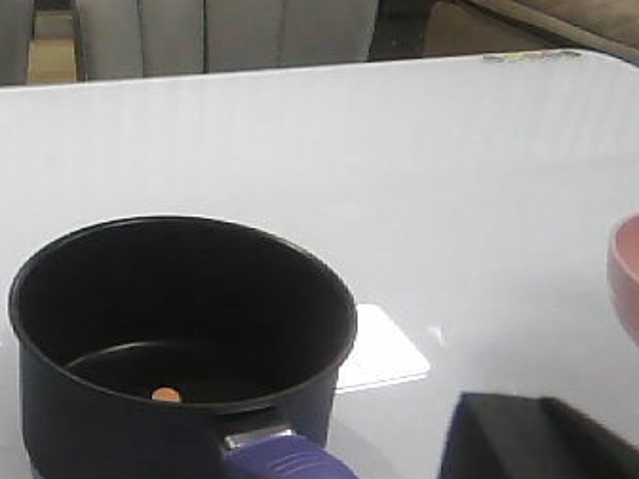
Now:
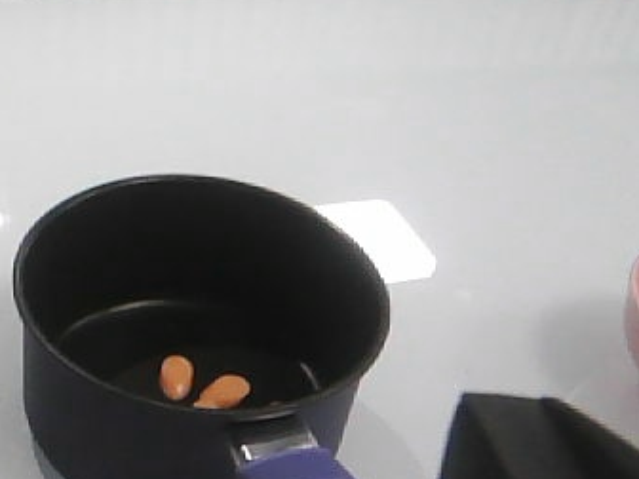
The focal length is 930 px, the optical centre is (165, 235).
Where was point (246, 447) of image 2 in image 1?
[230, 437]
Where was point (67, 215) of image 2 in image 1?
[58, 254]
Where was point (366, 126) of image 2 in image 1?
[336, 186]
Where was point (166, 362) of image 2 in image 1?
[156, 392]
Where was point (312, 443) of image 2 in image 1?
[293, 432]
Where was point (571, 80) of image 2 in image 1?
[527, 140]
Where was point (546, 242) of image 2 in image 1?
[512, 278]
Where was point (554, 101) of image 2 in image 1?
[512, 158]
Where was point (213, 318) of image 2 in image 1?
[199, 353]
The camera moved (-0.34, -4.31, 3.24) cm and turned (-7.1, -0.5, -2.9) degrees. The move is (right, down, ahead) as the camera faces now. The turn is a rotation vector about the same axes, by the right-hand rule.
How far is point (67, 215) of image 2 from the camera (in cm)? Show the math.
Match in image 1: (58, 254)
Lens distortion: small
Without the rotation = (58, 254) rotated by (7.1, 0.5, 2.9) degrees = (68, 133)
Disparity in y = 133 − 215 = -82 px
Pixels from centre = 133 − 235 = -102 px
Depth = (focal length × move down − pixels from centre × move ahead) ÷ disparity = (930 × (-4.31) − (-102) × 3.24) ÷ (-82) = (-4008.3 − (-330.48)) ÷ (-82) = -3677.82 ÷ (-82) = 44.9 cm
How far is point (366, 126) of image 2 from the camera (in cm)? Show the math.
Match in image 1: (336, 186)
Lens distortion: small
Without the rotation = (336, 186) rotated by (7.1, 0.5, 2.9) degrees = (352, 78)
Disparity in y = 78 − 126 = -48 px
Pixels from centre = 78 − 235 = -157 px
Depth = (focal length × move down − pixels from centre × move ahead) ÷ disparity = (930 × (-4.31) − (-157) × 3.24) ÷ (-48) = (-4008.3 − (-508.68)) ÷ (-48) = -3499.62 ÷ (-48) = 72.9 cm
